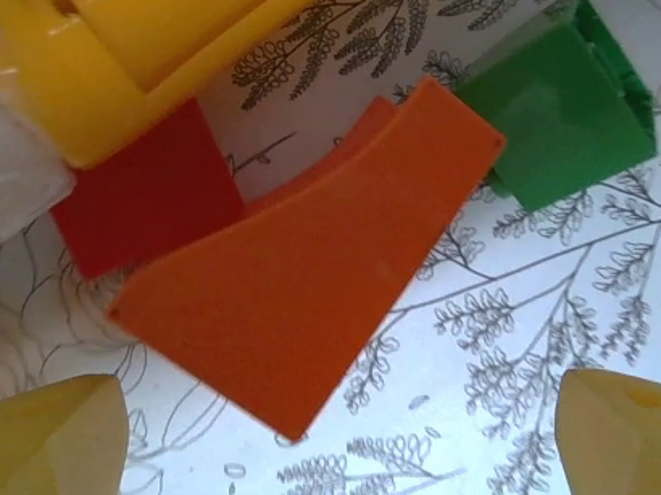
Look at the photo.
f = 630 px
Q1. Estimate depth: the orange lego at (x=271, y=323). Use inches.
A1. Approx. 4.0 inches

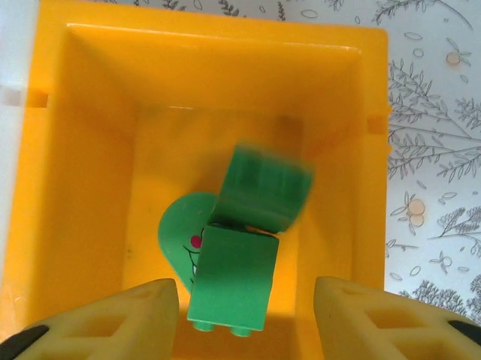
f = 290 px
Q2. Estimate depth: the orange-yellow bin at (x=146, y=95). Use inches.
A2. Approx. 6.1 inches

